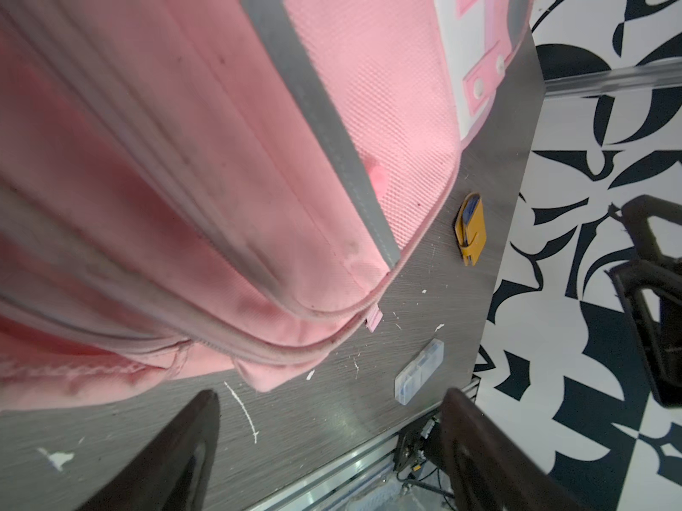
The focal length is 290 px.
Distance from the claw tips to the grey reflective strip located at (301, 70) is estimated at 100 mm.
